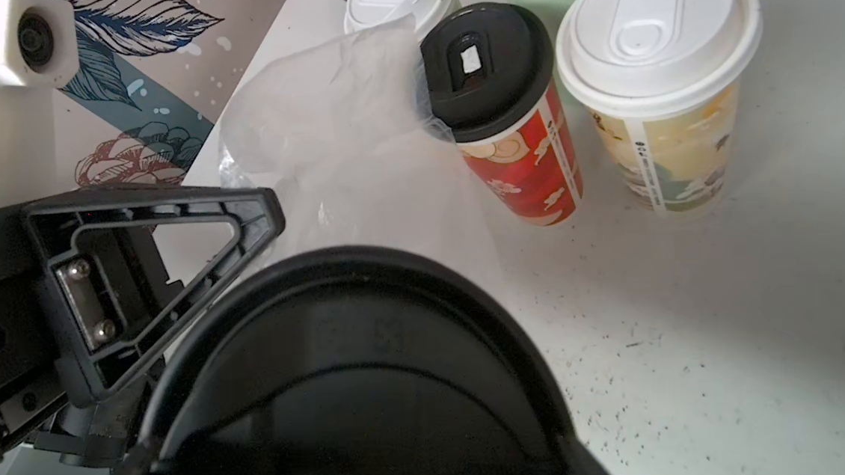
In reality, the black lid at (490,48) is 7 centimeters wide.
Relative to the camera, the black lid at (490,48) sits at a depth of 29 centimeters.
